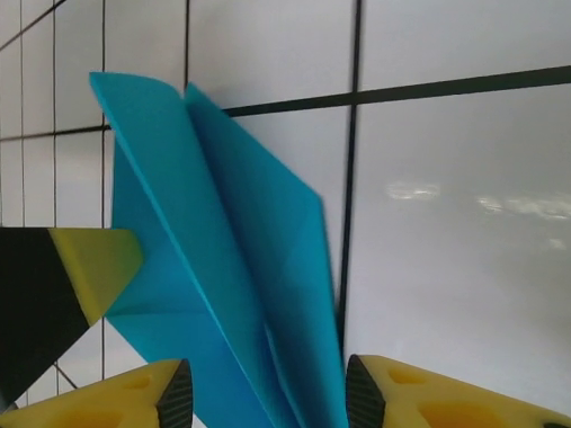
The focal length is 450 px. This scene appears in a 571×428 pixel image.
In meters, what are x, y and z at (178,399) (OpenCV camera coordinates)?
(-0.020, 0.035, 0.082)

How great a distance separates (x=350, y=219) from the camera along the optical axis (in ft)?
0.482

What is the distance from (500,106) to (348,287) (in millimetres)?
70

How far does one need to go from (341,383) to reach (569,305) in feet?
0.242

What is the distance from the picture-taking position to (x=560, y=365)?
0.106 metres

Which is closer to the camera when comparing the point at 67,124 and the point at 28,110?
the point at 67,124

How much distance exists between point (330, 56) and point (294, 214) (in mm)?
56

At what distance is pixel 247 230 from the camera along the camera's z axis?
0.594 feet

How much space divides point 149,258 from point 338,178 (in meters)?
0.086

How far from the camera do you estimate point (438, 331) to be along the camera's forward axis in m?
0.126

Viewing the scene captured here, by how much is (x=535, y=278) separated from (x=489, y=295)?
12mm

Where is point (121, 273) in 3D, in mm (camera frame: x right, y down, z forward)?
(-62, 22, 163)

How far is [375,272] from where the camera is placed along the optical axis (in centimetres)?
14.0

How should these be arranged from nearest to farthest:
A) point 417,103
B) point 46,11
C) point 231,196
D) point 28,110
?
1. point 417,103
2. point 231,196
3. point 46,11
4. point 28,110

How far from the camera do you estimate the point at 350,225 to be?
14.7 centimetres

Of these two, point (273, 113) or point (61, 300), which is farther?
point (273, 113)

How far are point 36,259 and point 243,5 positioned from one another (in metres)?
0.125

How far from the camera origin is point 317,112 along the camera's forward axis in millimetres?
155

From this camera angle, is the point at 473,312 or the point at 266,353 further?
the point at 266,353

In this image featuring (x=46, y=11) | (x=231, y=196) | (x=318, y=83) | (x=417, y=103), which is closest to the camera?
(x=417, y=103)

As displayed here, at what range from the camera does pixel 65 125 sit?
1.095ft

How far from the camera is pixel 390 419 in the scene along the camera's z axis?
66 millimetres

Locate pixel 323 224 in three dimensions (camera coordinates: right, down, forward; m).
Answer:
(0.013, 0.004, 0.155)
